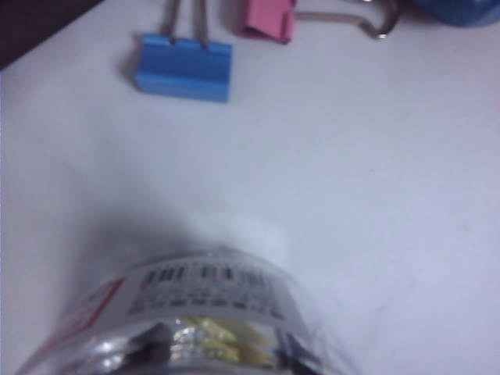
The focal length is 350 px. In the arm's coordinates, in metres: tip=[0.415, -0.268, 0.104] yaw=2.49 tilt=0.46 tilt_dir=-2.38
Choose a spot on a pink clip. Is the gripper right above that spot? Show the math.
Pink clip: at (269, 19)
Where the gripper would land: (221, 330)
Error right in the picture ≈ 0.011 m
Error up in the picture ≈ 0.086 m
Picture right, in the arm's axes = (cos(yaw), sin(yaw)) = (cos(2.49), sin(2.49)) = (-0.795, 0.606)
Picture up, in the arm's axes = (-sin(yaw), cos(yaw)) = (-0.606, -0.795)
Move = error right · picture right + error up · picture up = 0.011 · (-0.795, 0.606) + 0.086 · (-0.606, -0.795) = (-0.061, -0.062) m
Target = tip + move = (0.415, -0.268) + (-0.061, -0.062) = (0.354, -0.330) m
Length of the move = √((-0.061)² + (-0.062)²) = 0.087 m
Lined up (within 0.02 m)? 0.087 ≥ 0.02, so no
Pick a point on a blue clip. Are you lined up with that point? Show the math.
Blue clip: at (183, 68)
Where the gripper would land: (221, 330)
Error right in the picture ≈ -0.013 m
Error up in the picture ≈ 0.071 m
Picture right, in the arm's axes = (cos(yaw), sin(yaw)) = (cos(2.49), sin(2.49)) = (-0.795, 0.606)
Picture up, in the arm's axes = (-sin(yaw), cos(yaw)) = (-0.606, -0.795)
Move = error right · picture right + error up · picture up = -0.013 · (-0.795, 0.606) + 0.071 · (-0.606, -0.795) = (-0.033, -0.064) m
Target = tip + move = (0.415, -0.268) + (-0.033, -0.064) = (0.382, -0.332) m
Length of the move = √((-0.033)² + (-0.064)²) = 0.072 m
Lined up (within 0.02 m)? 0.072 ≥ 0.02, so no
